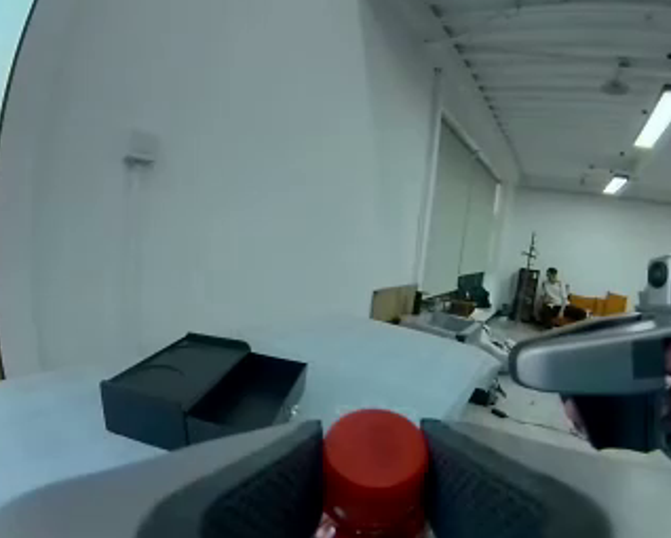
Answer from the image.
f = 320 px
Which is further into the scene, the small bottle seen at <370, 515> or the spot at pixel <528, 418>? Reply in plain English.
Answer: Probably the spot at pixel <528, 418>.
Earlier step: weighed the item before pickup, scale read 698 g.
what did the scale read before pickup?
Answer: 698 g
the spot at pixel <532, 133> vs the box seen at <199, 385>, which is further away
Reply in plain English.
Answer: Looks like the spot at pixel <532, 133>.
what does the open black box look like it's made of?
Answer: Cardboard, by the look of it
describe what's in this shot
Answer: A wrist-style view of a gripper holding a red-topped object over a white table with an open black box, in a white-walled room where someone is sitting at the far end.
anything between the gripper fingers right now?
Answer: Yes, the fingers are closed on an object with a round red top.
